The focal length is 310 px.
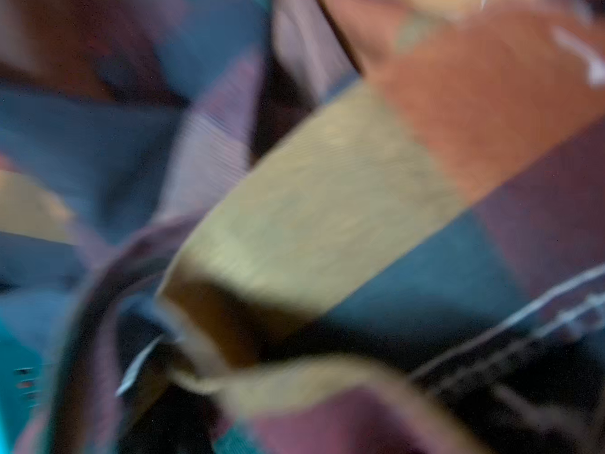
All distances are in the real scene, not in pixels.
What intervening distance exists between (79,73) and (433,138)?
12.2 cm

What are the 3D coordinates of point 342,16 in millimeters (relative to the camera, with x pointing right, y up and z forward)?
(14, 66, 104)

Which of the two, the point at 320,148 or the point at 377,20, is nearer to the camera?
the point at 320,148

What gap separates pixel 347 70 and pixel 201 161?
0.055 meters

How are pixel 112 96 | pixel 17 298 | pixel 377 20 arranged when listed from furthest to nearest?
1. pixel 17 298
2. pixel 112 96
3. pixel 377 20

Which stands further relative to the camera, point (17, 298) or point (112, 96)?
point (17, 298)

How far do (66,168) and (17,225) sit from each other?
0.111 metres

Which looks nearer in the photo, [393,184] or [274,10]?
[393,184]

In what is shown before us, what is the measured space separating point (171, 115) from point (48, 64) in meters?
0.041

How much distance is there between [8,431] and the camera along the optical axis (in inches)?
6.79

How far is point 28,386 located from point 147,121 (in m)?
0.197

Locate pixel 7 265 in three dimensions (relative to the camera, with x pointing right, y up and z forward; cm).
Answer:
(-16.1, -2.0, 17.5)

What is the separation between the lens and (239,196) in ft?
0.200

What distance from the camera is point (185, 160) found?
0.105 metres

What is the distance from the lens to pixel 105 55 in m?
0.119

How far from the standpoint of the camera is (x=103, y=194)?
0.361ft

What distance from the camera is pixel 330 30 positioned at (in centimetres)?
10.5

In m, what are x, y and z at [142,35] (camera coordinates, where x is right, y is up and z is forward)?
(-0.063, 0.070, 0.125)

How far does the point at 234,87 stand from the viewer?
10.0 cm

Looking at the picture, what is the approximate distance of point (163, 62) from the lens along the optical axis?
128 mm

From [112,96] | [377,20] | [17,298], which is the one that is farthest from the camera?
[17,298]

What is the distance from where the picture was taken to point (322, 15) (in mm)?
106

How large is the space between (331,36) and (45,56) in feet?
0.308
